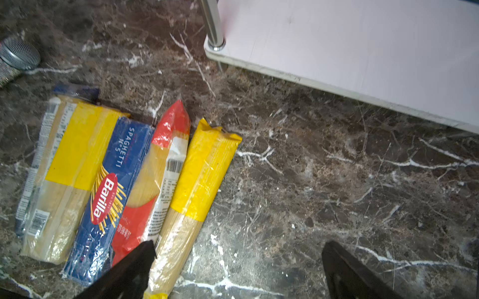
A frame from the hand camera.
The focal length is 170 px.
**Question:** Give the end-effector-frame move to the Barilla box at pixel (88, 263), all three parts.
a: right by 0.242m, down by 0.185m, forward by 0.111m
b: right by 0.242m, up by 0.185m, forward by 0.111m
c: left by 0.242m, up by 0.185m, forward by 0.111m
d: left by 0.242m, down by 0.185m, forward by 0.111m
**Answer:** d

